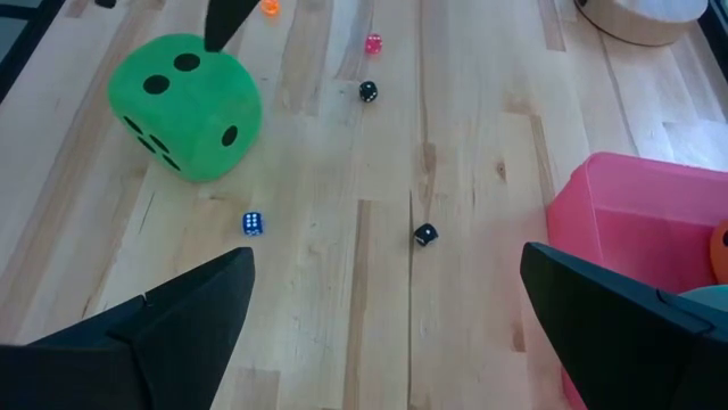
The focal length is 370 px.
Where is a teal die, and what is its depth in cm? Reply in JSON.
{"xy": [183, 90], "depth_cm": 24.9}
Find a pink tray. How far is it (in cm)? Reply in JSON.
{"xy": [638, 210], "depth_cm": 32.3}
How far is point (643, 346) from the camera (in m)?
0.07
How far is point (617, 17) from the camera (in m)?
0.42
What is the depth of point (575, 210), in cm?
27.6
